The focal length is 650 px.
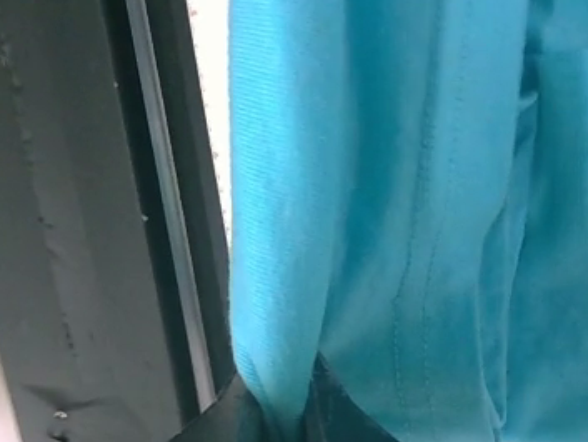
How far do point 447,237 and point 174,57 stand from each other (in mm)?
120

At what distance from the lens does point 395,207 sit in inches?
5.68

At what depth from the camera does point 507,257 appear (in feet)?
0.501

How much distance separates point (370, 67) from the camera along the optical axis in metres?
0.141

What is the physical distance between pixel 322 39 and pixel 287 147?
0.058 ft

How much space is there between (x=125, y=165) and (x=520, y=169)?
14.5 cm

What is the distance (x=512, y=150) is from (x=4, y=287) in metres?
0.251

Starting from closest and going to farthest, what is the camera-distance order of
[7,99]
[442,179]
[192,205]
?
1. [442,179]
2. [192,205]
3. [7,99]

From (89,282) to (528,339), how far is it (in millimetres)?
179

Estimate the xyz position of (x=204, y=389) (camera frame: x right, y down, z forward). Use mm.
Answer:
(-35, 65, 245)

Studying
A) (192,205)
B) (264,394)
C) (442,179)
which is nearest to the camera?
(264,394)

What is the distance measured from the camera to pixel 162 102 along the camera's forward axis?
0.228 meters

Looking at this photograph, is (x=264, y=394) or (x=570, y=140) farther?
(x=570, y=140)

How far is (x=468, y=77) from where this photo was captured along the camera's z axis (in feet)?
0.462

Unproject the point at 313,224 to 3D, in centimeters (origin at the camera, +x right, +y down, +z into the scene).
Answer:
(0.3, 0.0, 10.6)

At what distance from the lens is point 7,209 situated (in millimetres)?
289

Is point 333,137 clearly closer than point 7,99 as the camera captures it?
Yes

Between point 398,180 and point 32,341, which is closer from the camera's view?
point 398,180

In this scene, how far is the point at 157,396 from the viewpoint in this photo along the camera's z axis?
25.5cm

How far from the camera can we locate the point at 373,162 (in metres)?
0.144

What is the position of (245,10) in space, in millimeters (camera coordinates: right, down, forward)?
(-8, -33, 103)

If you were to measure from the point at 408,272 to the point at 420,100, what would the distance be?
0.038 m

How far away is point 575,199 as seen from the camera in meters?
0.148
